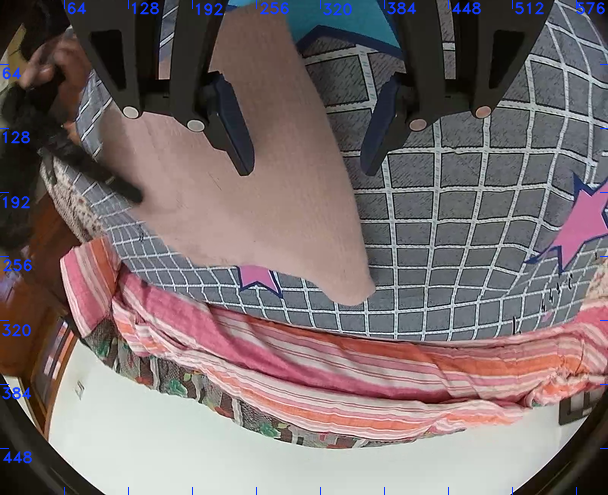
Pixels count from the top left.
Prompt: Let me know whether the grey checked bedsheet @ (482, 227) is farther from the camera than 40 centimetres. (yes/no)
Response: no

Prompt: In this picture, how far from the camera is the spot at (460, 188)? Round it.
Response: Looks like 16 centimetres.

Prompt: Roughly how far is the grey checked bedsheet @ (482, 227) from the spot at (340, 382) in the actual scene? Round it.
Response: Approximately 32 centimetres.

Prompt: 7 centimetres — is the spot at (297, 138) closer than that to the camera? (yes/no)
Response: no

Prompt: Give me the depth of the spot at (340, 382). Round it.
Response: 34 centimetres.

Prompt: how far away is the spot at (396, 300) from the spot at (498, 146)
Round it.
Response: Roughly 23 centimetres in a straight line.

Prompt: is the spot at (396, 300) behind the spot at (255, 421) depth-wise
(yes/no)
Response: no

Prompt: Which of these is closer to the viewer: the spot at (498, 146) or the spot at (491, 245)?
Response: The nearer one is the spot at (498, 146).

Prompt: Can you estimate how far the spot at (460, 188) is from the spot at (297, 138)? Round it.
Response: It's about 14 centimetres.

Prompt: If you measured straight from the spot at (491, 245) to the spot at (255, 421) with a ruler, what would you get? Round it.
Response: They're about 59 centimetres apart.

